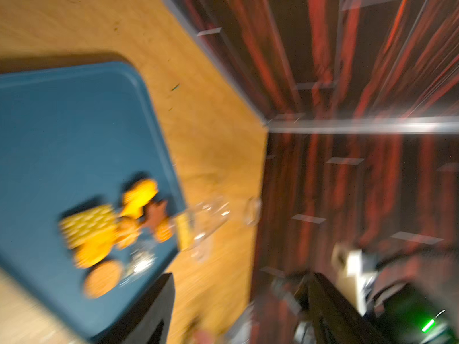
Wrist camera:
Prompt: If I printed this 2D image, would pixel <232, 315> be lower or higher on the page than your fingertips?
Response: Pixel <232, 315> is lower in the 2D image.

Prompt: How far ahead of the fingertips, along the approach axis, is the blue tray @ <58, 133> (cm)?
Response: The blue tray @ <58, 133>: 13.8 cm.

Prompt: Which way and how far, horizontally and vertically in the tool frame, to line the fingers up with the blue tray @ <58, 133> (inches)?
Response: Move 7.5 in to the left and 1.3 in up.

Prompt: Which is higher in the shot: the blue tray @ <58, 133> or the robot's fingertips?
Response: The blue tray @ <58, 133> is higher in the shot.

